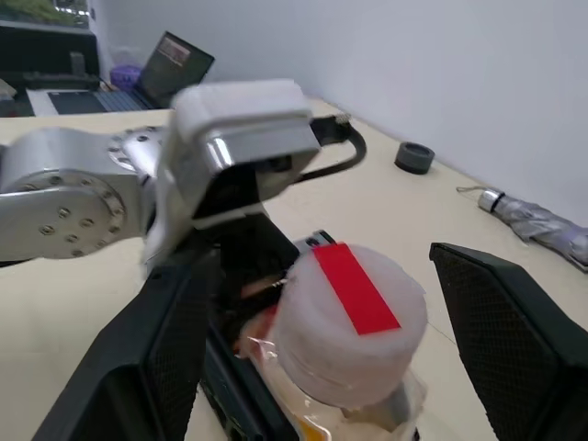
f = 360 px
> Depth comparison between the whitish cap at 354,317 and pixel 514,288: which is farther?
the whitish cap at 354,317
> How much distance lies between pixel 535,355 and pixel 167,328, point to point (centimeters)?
6.5 cm
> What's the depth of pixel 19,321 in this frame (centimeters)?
27.0 cm
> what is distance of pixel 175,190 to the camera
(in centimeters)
14.0 cm
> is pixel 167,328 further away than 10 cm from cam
no
